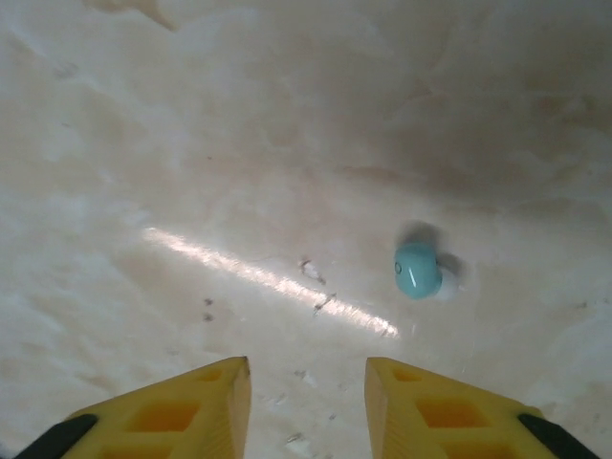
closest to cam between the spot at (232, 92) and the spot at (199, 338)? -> The spot at (232, 92)
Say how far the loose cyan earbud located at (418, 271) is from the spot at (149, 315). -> 12.6 centimetres
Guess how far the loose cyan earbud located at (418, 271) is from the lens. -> 13.5 centimetres
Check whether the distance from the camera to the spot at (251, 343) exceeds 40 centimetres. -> No
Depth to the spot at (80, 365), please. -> 19.9 centimetres
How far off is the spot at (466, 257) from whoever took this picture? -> 14.2 centimetres
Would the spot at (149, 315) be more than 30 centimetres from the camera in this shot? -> No
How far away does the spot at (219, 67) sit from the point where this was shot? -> 13.7 centimetres
